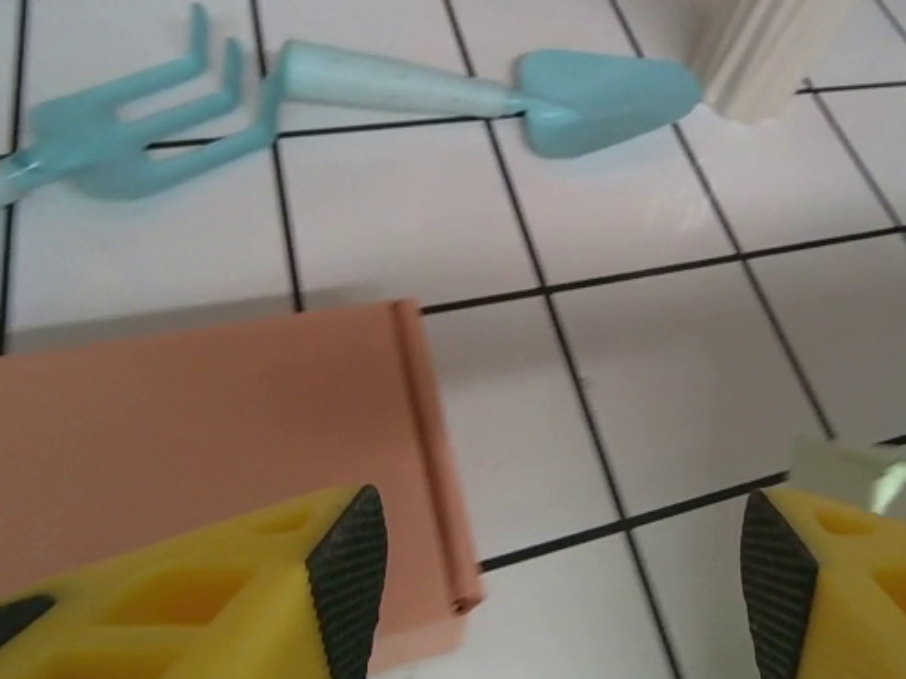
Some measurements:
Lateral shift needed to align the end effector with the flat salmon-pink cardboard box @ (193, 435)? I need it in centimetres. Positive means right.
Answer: -10.6
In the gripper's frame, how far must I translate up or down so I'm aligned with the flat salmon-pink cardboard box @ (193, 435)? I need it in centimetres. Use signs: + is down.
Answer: 6.6
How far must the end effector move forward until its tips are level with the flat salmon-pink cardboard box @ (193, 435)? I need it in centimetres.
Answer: 9.3
